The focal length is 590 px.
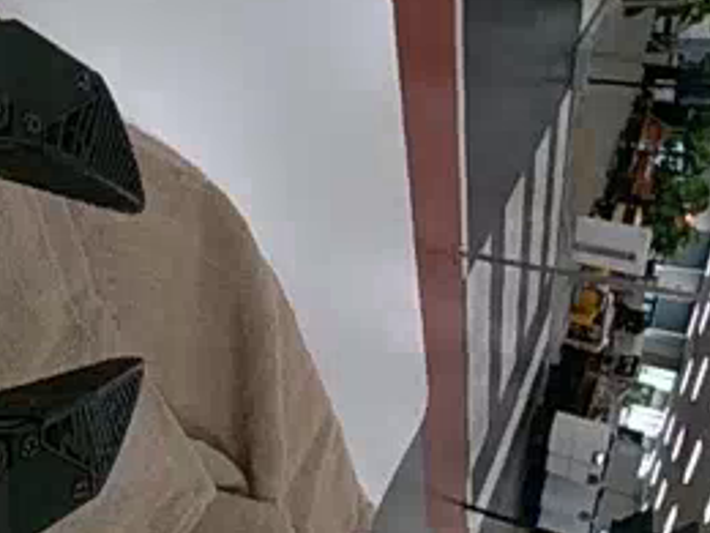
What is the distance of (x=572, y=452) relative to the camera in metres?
8.05

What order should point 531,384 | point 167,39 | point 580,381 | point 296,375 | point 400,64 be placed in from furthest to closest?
1. point 580,381
2. point 531,384
3. point 400,64
4. point 296,375
5. point 167,39

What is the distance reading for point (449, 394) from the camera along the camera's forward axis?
4226 millimetres

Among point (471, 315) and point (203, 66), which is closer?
point (203, 66)

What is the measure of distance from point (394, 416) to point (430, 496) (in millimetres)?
3834

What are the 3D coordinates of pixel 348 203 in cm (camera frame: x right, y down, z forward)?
(-0.7, -5.9, 55.8)

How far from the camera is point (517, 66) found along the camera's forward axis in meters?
4.22

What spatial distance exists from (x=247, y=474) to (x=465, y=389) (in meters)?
4.33

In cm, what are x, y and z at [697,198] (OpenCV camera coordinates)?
(577.3, -114.7, 999.4)

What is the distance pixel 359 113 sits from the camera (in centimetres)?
54.0

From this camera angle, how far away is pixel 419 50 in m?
2.72

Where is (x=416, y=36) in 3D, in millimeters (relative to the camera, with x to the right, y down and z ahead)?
(274, -1024, 2670)

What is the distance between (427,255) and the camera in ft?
10.77

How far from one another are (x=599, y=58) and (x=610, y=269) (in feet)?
8.13

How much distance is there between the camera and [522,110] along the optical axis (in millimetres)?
4593

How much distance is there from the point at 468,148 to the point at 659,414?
866.0cm

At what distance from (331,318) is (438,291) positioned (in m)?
3.04

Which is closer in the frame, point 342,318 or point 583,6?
point 342,318

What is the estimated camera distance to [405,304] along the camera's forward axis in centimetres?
72.1

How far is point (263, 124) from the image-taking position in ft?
1.42

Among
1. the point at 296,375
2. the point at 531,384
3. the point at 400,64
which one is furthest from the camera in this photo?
the point at 531,384

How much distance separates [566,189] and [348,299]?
683.2 cm

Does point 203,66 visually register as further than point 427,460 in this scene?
No
